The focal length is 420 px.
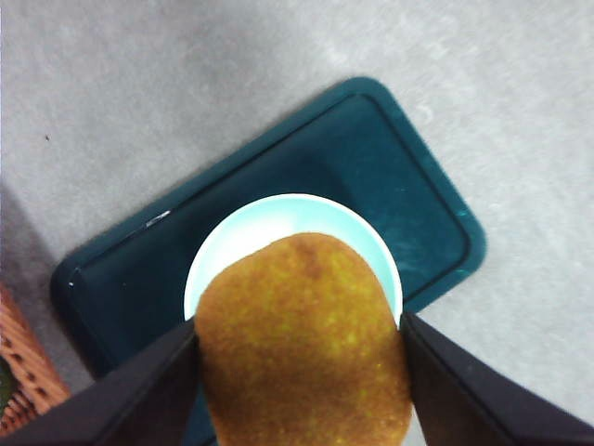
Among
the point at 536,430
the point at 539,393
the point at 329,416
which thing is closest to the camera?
the point at 536,430

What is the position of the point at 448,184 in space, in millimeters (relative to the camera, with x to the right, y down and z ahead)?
(104, -28, 302)

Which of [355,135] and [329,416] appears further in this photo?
[355,135]

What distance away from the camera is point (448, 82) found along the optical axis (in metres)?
0.317

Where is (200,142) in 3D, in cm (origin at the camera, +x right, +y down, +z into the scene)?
(-7.4, -5.8, 30.2)

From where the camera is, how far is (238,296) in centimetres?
11.0

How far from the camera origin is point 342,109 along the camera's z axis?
1.006 ft

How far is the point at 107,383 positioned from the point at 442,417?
0.072 m

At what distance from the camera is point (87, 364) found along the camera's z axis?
275 millimetres

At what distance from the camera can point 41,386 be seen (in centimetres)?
21.8

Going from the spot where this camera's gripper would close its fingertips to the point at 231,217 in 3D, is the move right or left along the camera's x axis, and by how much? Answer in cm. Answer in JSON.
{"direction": "left", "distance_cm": 4.3}

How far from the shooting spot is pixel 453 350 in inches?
3.81

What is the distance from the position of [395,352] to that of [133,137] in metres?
0.255

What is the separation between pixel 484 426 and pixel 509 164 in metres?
0.277

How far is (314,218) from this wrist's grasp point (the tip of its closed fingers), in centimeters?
13.8

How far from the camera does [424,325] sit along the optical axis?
11.1 cm

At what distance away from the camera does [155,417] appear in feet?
0.299

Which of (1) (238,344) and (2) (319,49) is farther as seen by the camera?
(2) (319,49)

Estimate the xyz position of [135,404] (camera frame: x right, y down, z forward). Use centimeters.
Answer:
(-3.3, 3.5, 8.2)

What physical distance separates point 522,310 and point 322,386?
0.828 ft

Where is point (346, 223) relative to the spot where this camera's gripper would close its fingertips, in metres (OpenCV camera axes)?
(0.024, -0.030, 0.127)

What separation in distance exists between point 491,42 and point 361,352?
0.994 ft

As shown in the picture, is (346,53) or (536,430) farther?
(346,53)

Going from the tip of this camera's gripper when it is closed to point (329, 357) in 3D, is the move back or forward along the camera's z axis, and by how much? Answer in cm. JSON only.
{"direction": "back", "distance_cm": 1.9}

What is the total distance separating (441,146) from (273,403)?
0.840 feet

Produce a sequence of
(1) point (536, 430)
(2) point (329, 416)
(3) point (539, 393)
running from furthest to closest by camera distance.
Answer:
(3) point (539, 393) > (2) point (329, 416) > (1) point (536, 430)

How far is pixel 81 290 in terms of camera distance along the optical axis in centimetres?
28.0
